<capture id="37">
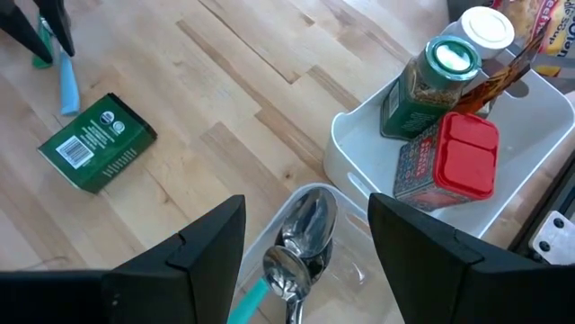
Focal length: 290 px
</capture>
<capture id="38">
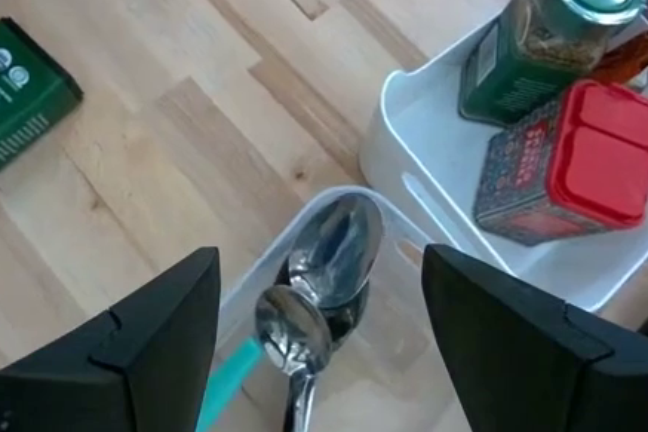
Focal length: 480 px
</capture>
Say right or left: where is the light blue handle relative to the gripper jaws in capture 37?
Left

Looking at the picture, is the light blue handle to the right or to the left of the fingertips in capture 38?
Left

